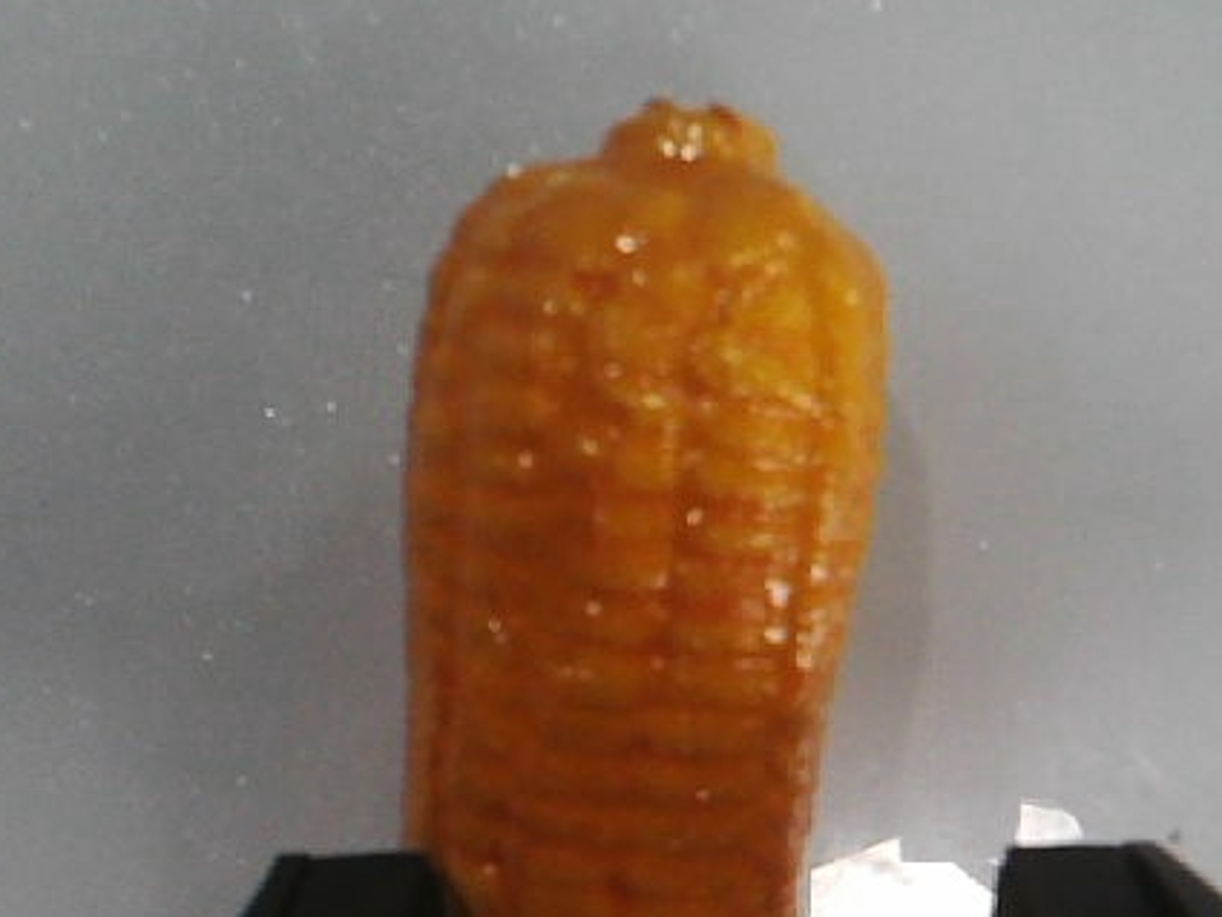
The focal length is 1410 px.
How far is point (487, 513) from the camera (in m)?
0.116
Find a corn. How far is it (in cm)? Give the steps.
Position in the image: (648, 421)
Edges: (412, 691), (822, 720)
Size in pixels = sqrt((822 - 412)**2 + (720 - 691)**2) = 411 px
True size ~ 3.6 cm
Distance from the camera = focal length * true size / size in pixels = 1410 * 3.6 / 411 = 12.4 cm
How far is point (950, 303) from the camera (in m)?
0.155
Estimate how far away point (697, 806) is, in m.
0.117
